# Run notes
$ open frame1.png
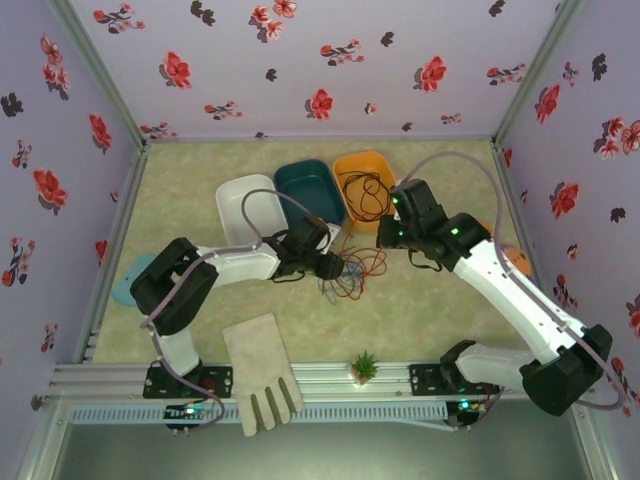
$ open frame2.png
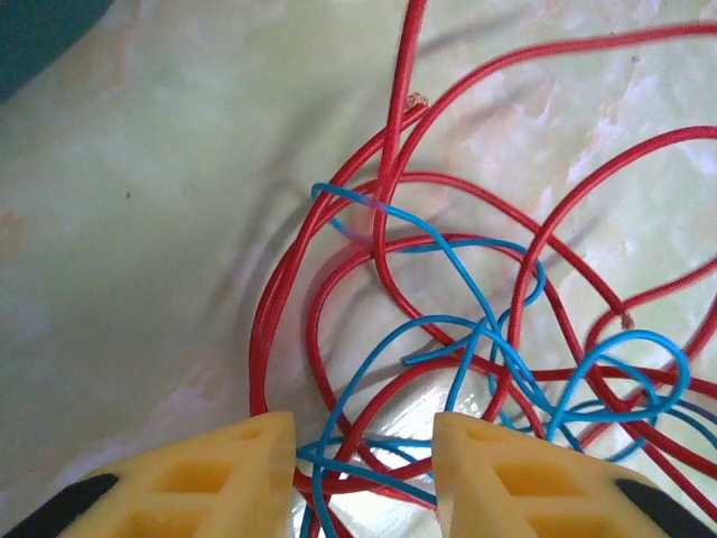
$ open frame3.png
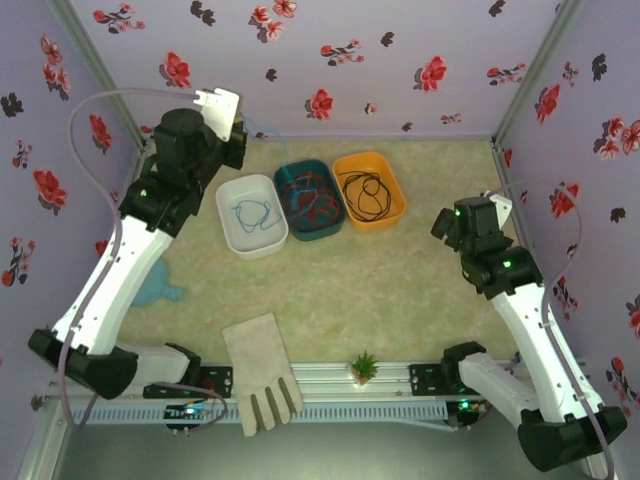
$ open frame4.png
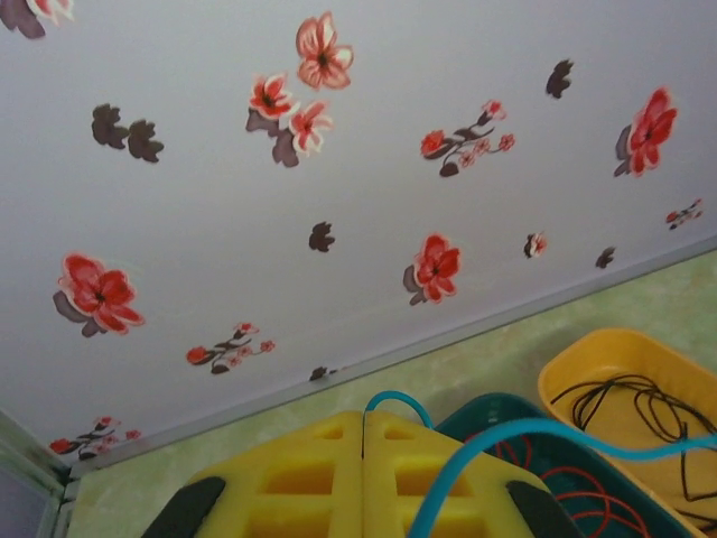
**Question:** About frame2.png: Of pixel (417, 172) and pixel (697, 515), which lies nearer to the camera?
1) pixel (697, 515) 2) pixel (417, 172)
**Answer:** 2

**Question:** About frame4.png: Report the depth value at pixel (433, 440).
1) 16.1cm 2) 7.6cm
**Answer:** 2

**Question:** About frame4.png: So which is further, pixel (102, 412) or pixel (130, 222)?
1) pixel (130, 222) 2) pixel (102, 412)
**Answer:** 2

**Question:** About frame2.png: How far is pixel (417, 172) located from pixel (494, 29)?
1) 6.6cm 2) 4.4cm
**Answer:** 1

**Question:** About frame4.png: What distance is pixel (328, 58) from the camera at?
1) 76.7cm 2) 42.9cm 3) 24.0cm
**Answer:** 2

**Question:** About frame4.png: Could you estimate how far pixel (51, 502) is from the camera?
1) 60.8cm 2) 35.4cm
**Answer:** 1

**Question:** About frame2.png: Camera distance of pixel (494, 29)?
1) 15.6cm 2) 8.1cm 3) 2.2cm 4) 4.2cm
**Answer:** 1

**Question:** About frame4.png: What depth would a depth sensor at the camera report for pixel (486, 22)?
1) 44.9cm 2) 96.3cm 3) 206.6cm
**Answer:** 1

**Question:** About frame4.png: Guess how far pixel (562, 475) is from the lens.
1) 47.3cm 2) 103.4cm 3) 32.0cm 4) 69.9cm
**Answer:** 1

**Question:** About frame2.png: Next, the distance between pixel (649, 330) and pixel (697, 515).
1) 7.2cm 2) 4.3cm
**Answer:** 1

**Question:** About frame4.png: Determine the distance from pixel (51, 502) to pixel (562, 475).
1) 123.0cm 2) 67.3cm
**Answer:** 2

